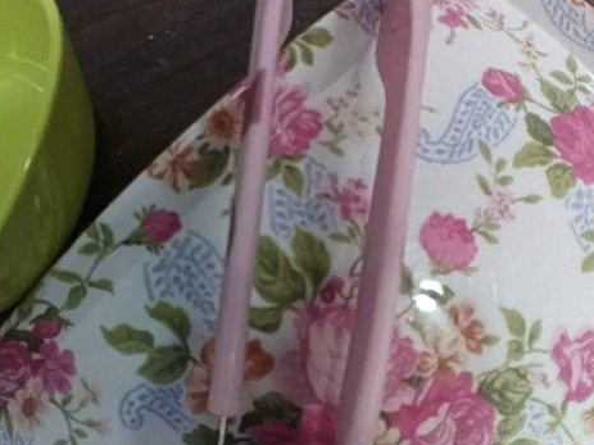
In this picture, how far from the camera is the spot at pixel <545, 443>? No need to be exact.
Around 9 centimetres.
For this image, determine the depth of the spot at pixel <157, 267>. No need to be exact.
Its depth is about 11 centimetres.
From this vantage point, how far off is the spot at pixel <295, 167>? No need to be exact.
Looks like 12 centimetres.
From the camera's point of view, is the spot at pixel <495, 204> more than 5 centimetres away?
Yes
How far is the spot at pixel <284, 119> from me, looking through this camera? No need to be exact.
Depth: 12 centimetres.
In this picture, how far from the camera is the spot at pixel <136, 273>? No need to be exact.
Somewhere near 11 centimetres.
